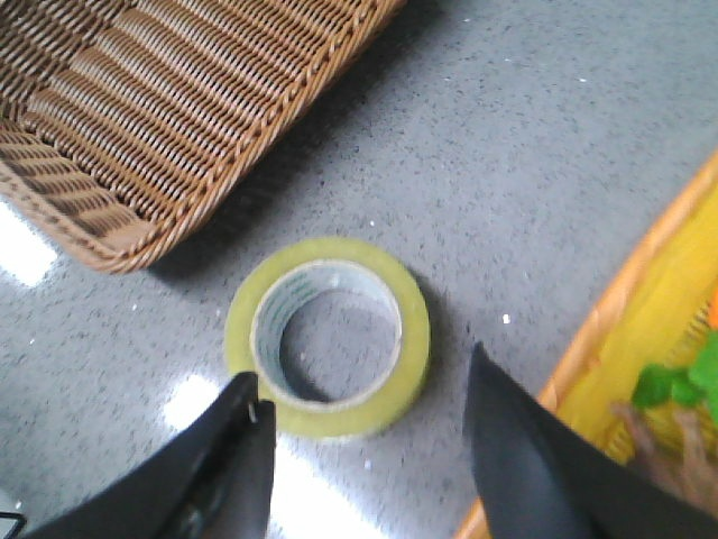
**How distant is the yellow tape roll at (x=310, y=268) from the gripper fingertips? No need to be exact.**
0.19m

**How far is the yellow basket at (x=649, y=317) from me, looking through this camera? No need to be exact.**
0.28m

**Tell me if the yellow basket is further right than the fingers. (Y/N)**
Y

